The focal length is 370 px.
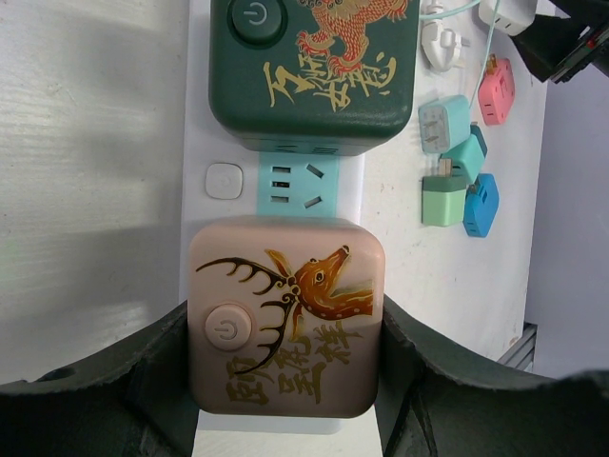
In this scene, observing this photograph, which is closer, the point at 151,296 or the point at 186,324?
the point at 186,324

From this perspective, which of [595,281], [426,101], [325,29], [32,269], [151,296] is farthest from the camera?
[595,281]

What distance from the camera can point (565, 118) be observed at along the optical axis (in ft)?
2.063

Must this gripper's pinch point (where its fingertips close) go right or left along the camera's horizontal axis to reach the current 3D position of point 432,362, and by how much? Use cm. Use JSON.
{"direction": "right", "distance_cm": 3.0}

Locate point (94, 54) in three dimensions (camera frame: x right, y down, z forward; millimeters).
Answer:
(-86, -70, 145)

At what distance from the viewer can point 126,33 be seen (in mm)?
152

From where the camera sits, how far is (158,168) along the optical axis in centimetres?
16.8

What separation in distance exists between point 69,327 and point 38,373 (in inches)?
0.76

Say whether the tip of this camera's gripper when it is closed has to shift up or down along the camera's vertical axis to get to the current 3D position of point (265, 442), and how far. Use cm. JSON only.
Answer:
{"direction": "down", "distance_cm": 11.0}

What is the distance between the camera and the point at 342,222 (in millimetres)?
124

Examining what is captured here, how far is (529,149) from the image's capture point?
1.849ft

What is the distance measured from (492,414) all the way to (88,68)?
0.566 feet

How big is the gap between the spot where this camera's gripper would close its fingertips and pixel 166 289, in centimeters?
6.8

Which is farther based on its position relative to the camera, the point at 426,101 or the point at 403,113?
the point at 426,101

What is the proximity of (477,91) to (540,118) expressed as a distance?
26.8cm

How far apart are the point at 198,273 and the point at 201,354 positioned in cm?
2.3

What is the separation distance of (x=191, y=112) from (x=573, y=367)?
79.2 cm

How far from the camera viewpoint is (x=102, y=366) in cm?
7.6

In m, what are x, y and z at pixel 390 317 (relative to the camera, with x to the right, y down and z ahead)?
(0.022, 0.024, 0.103)

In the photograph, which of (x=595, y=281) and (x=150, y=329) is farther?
(x=595, y=281)

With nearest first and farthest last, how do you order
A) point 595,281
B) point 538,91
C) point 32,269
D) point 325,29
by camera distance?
point 325,29 < point 32,269 < point 538,91 < point 595,281

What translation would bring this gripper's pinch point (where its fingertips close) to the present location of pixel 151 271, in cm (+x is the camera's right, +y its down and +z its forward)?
(-6.5, -0.6, 2.3)

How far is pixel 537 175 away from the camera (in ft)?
1.990

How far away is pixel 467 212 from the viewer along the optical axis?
15.91 inches

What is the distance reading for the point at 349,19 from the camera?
0.095 meters

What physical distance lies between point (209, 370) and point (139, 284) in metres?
0.111

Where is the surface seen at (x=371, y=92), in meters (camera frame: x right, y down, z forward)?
(0.016, -0.036, 0.097)
